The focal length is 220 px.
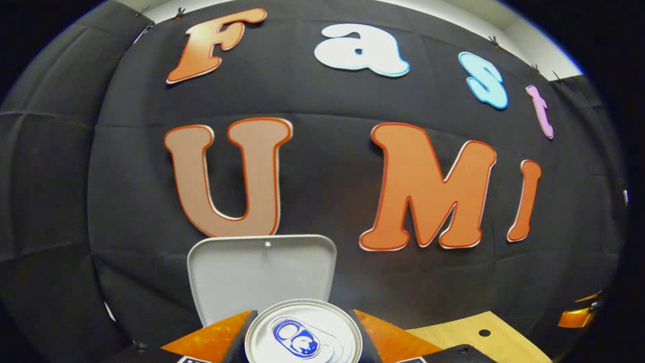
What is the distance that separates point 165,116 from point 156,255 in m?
0.436

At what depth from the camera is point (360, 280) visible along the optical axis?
499 millimetres

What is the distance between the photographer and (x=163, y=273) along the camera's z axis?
449 mm

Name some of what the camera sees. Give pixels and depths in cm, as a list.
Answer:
- pop can (303, 344): 8.2 cm

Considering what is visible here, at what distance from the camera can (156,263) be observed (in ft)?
1.450

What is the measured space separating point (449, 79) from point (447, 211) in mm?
423

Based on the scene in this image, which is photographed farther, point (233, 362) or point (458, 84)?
point (458, 84)

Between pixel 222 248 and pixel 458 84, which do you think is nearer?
pixel 222 248

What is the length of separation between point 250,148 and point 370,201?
11.30 inches

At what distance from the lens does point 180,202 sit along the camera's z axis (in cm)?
45.5

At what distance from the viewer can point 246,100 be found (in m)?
0.458

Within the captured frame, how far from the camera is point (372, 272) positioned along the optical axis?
0.496 m

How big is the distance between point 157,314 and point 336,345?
0.783 m

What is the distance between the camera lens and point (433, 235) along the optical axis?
1.599 feet

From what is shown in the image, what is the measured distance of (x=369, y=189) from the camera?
1.544 ft

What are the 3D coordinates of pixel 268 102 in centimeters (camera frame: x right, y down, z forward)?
(-11.8, -20.9, 46.0)

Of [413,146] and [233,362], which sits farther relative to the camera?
[413,146]

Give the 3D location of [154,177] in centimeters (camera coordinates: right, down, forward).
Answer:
(-42.7, -2.9, 44.3)
